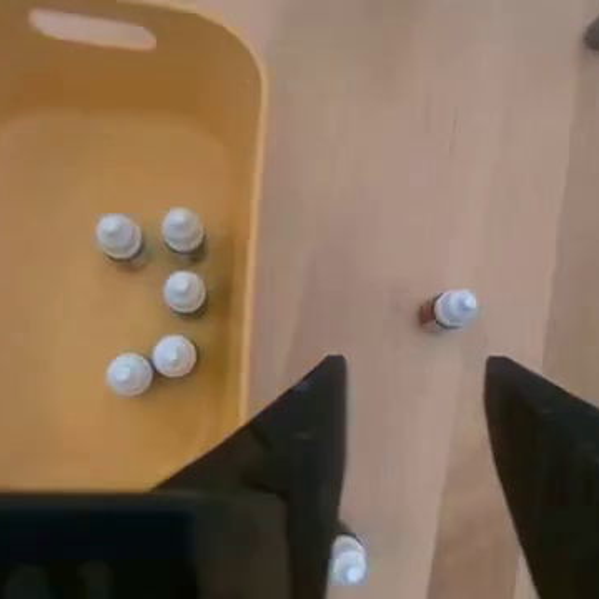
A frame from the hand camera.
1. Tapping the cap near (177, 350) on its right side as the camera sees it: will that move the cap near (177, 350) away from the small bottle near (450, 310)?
Yes.
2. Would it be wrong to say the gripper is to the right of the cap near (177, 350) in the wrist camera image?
No.
